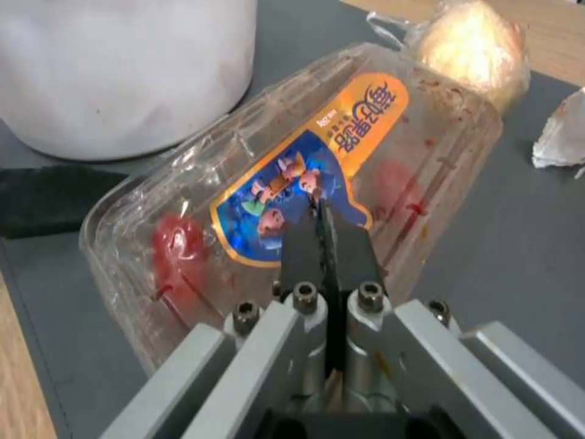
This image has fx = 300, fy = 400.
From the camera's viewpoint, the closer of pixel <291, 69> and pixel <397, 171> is pixel <397, 171>.
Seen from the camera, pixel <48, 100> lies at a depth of 6 in.
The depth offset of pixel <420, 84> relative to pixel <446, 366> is 5 in.
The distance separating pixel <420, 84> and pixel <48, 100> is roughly 9 in.
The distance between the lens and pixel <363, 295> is 3 in.
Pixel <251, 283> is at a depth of 5 in.
